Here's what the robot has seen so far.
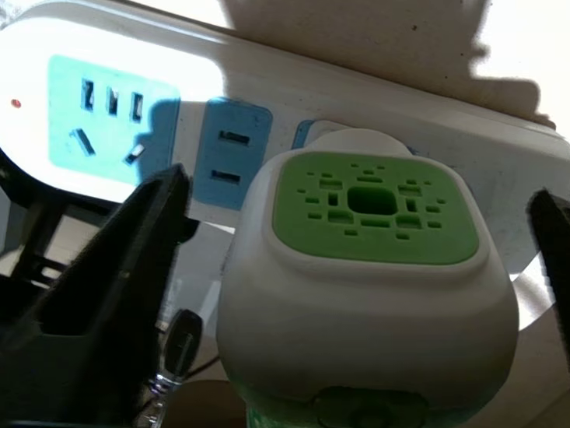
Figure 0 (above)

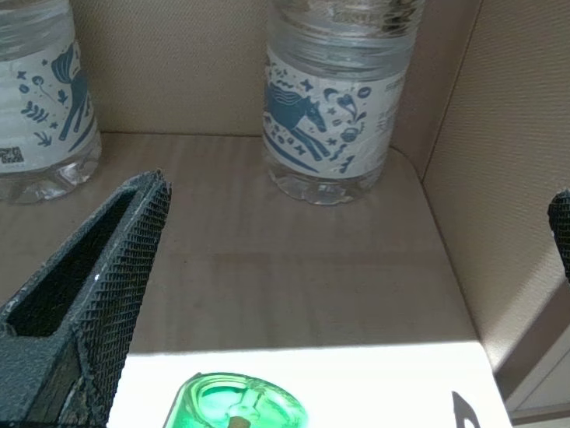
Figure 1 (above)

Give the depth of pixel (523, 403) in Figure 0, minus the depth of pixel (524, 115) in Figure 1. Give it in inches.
47 inches
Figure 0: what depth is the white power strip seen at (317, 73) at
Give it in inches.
6 inches
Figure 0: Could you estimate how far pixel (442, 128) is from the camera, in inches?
6 inches
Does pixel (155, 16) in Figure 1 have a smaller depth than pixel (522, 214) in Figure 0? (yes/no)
No
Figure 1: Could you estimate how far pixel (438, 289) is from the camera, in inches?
9 inches
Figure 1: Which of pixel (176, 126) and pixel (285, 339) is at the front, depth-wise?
Pixel (285, 339)
